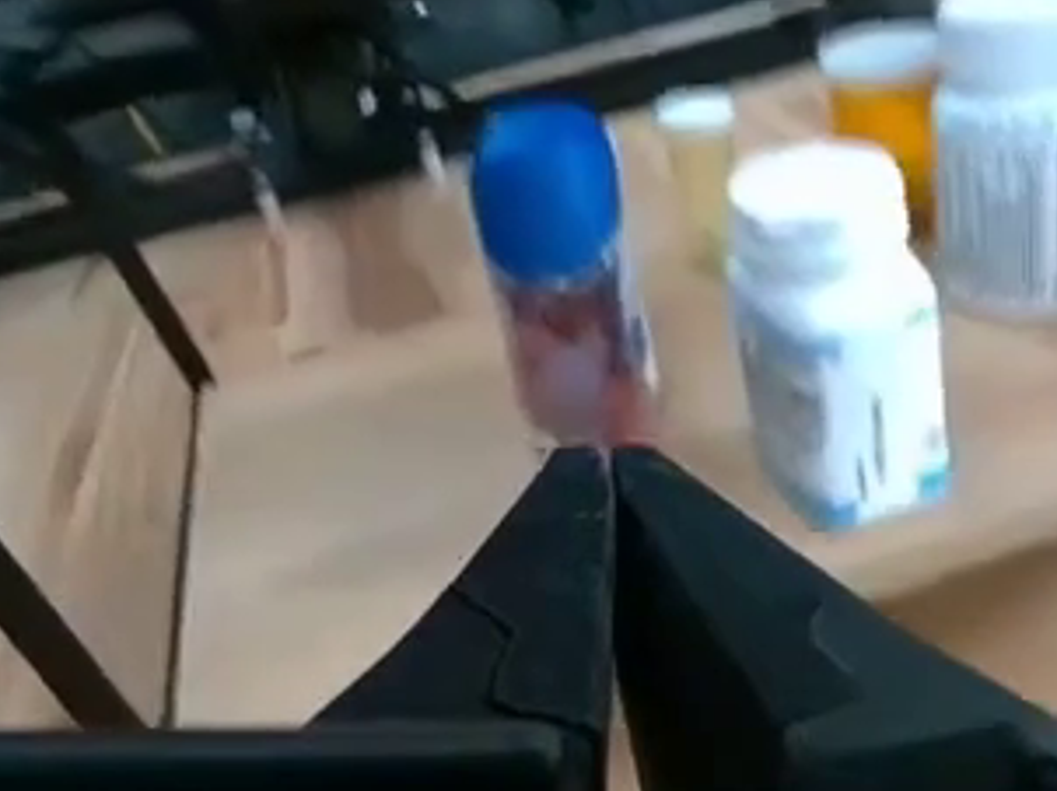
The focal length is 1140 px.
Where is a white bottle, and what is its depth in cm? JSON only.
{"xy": [834, 309], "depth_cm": 25.4}
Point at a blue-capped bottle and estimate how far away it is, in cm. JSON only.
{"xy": [547, 176], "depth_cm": 29.3}
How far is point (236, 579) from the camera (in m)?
0.315
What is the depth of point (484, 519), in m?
0.317
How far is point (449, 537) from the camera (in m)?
0.313
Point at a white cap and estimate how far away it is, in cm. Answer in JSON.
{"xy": [1016, 15], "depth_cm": 31.3}
